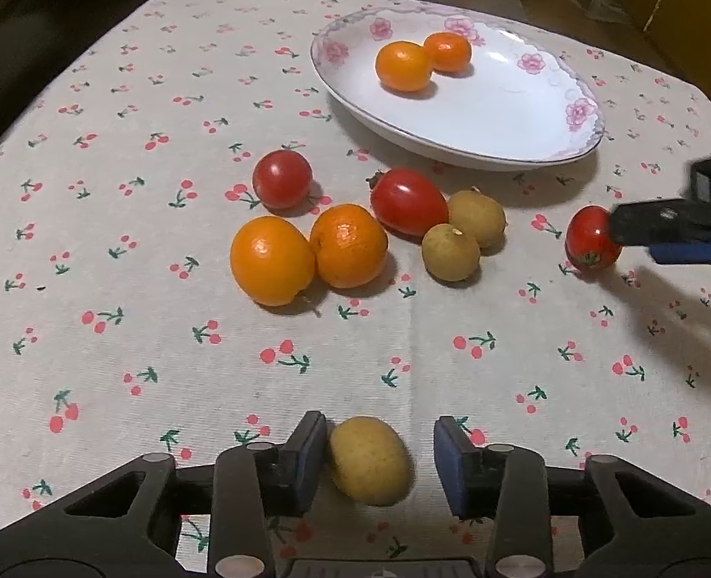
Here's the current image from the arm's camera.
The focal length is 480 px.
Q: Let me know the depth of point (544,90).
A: Looking through the camera, point (544,90) is about 30.4 centimetres away.
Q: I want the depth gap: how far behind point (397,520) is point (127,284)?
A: Relative to point (397,520), point (127,284) is further back by 4.0 centimetres.
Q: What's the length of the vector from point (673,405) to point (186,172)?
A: Measured point to point, point (673,405) and point (186,172) are 27.8 centimetres apart.
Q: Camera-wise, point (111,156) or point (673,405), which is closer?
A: Between point (111,156) and point (673,405), the lens is nearest to point (673,405).
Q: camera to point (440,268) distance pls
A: The camera is separated from point (440,268) by 20.7 centimetres.
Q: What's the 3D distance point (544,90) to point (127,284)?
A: Measured in 3D, the distance from point (544,90) to point (127,284) is 29.6 centimetres.
